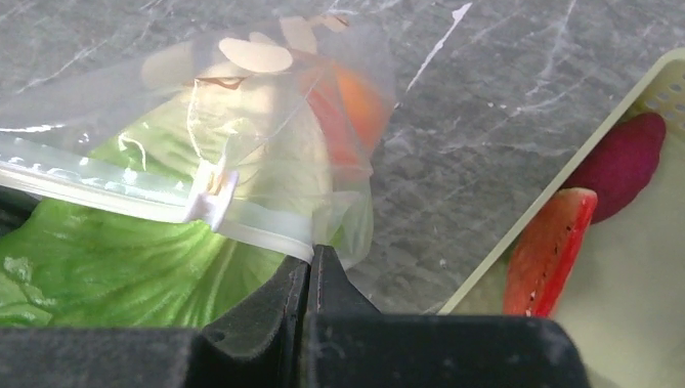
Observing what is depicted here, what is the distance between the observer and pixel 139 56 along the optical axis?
46.4cm

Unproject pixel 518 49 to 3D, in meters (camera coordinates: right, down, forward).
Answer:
(0.156, -0.128, 0.398)

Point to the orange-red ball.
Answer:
(356, 106)

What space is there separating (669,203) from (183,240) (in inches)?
15.03

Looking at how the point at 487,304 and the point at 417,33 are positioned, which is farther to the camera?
the point at 417,33

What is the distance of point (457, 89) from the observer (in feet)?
1.32

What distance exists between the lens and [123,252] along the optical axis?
137mm

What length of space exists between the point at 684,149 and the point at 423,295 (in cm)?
24.2

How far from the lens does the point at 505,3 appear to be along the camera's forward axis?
0.41 m

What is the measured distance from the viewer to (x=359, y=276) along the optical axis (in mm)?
393

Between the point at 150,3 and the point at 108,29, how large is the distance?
55 mm

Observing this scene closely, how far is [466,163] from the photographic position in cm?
39.2

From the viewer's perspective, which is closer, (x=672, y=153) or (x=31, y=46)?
(x=672, y=153)

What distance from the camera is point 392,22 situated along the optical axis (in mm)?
421

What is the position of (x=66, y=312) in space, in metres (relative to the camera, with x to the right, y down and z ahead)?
(-0.082, 0.035, 0.128)

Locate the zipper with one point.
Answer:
(95,174)

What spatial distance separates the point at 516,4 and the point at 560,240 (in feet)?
0.74

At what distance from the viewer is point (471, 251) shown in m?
0.38

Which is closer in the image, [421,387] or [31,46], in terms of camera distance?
[421,387]
